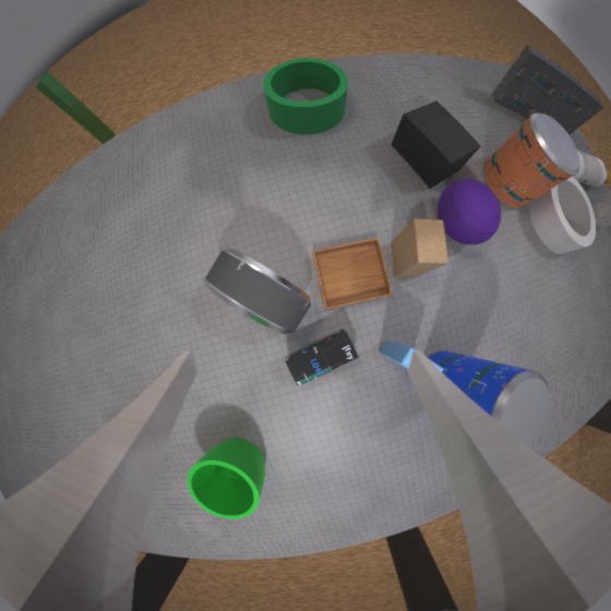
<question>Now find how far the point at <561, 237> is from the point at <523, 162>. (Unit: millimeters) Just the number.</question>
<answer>114</answer>
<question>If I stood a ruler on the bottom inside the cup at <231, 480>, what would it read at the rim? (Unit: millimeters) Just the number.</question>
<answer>57</answer>
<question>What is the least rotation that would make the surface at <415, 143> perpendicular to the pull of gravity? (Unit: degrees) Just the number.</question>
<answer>90</answer>
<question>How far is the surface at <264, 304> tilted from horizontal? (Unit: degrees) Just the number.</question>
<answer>25</answer>
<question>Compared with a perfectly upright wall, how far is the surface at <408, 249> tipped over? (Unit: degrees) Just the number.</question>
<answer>0</answer>
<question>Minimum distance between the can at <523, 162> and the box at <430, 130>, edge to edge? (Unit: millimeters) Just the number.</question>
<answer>36</answer>
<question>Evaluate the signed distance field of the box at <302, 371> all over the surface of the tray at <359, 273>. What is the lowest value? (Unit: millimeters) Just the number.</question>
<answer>21</answer>
